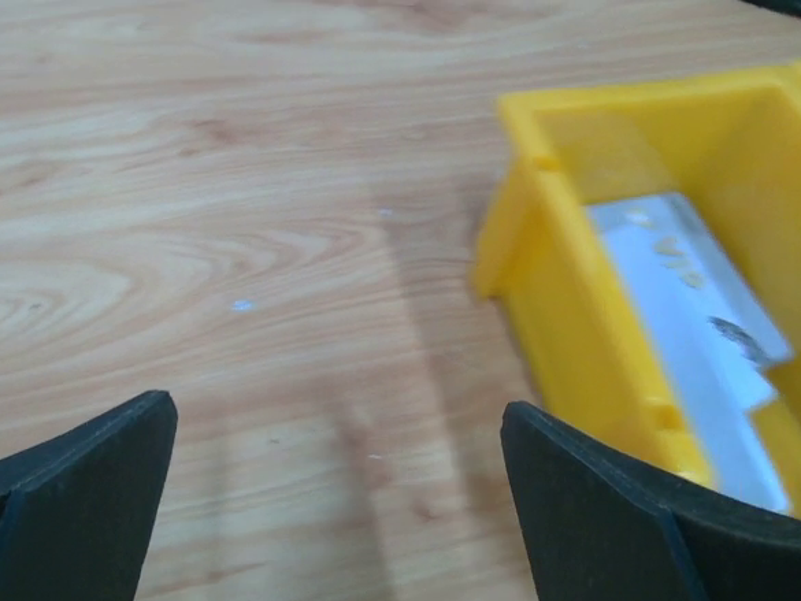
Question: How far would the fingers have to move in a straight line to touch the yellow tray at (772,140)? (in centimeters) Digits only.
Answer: 20.2

